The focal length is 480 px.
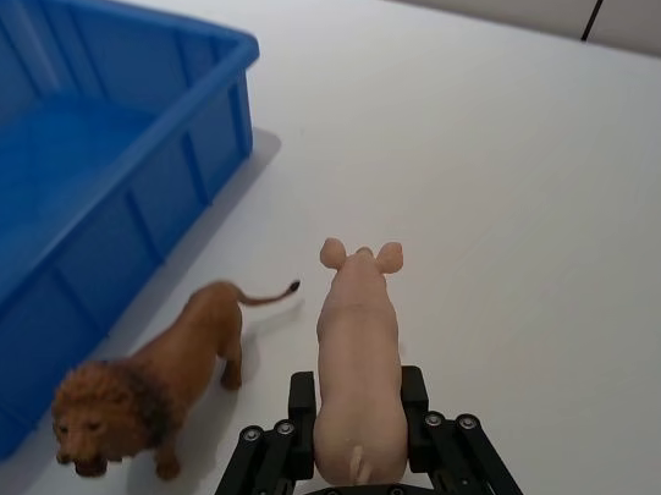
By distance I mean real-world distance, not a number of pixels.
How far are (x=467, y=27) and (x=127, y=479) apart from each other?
421mm

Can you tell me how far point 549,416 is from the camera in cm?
20.5

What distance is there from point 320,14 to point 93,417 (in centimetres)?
40.4

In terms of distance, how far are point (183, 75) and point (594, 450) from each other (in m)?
0.297

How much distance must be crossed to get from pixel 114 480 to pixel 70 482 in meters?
0.017

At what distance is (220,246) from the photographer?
0.265 m

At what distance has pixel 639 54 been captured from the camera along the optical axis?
409mm

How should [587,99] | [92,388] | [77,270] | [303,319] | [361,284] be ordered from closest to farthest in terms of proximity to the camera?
[92,388]
[361,284]
[77,270]
[303,319]
[587,99]

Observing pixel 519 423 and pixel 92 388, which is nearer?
pixel 92 388

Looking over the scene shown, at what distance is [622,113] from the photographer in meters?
0.344

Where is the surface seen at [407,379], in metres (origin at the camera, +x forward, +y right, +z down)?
(0.156, 0.025, 0.043)

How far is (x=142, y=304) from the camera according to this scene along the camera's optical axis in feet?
0.785

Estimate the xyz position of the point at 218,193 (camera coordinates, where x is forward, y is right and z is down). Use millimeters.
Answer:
(289, -67, -32)

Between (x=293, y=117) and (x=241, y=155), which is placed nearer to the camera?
(x=241, y=155)

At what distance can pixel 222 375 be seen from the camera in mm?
214

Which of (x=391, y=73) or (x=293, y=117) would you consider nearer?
(x=293, y=117)

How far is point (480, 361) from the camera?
0.222 metres

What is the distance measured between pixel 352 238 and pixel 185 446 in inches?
5.32

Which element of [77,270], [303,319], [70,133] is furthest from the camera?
[70,133]

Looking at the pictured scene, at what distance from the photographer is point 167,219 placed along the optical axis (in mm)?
246

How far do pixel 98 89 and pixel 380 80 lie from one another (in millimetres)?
202

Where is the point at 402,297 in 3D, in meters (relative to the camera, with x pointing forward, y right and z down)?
(0.244, 0.037, 0.026)

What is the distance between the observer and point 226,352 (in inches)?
7.58
